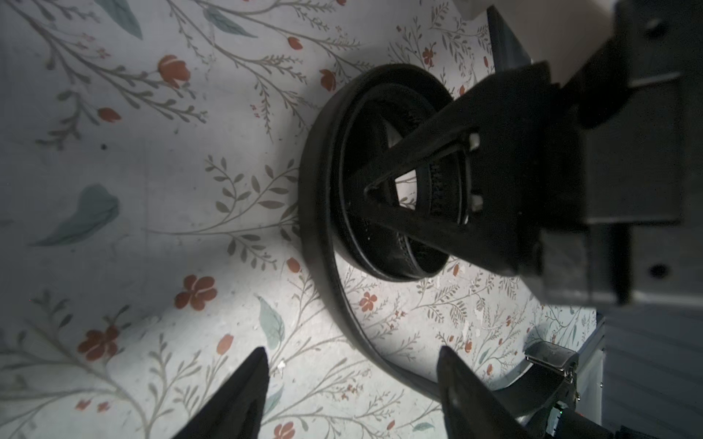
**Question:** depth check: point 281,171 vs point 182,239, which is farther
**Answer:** That's point 281,171.

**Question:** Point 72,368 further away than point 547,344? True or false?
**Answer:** False

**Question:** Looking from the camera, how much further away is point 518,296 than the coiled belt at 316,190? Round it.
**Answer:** Around 0.18 metres, I think.

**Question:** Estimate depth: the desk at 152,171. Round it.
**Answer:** Depth: 0.11 metres.

